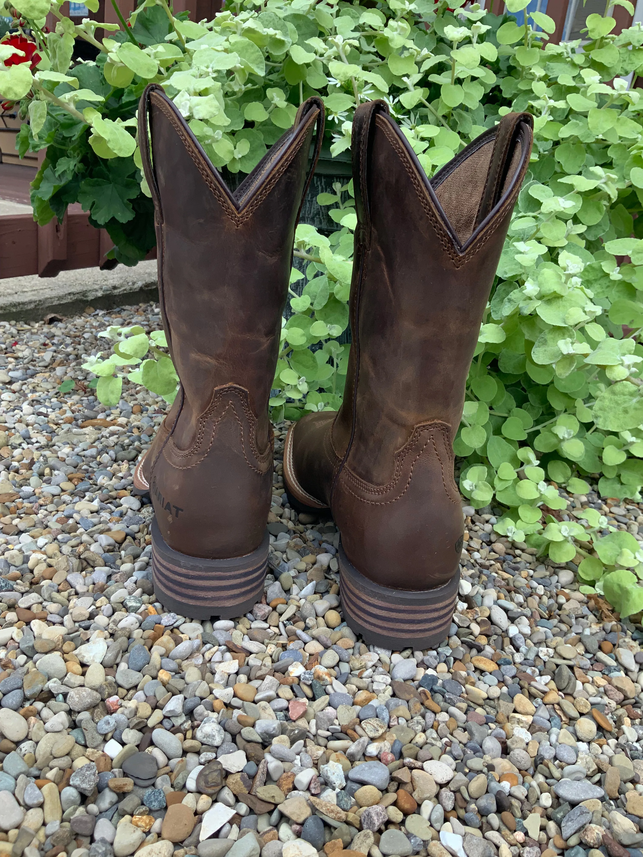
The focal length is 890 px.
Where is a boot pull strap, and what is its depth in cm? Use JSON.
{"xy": [363, 161], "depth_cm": 52.6}
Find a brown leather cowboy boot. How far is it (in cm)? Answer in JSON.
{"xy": [408, 371], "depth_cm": 54.6}
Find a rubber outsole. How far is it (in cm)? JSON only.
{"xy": [396, 609], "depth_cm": 57.1}
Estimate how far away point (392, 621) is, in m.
0.574
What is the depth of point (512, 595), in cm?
66.2
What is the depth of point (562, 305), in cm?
66.6
